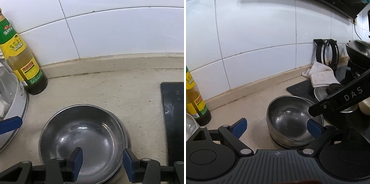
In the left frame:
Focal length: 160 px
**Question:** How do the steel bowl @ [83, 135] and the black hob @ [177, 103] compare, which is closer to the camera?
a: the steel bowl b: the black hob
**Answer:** a: the steel bowl

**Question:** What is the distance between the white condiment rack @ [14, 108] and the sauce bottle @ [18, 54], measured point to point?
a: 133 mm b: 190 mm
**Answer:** a: 133 mm

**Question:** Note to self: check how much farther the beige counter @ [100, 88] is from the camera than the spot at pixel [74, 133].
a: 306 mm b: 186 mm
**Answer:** b: 186 mm

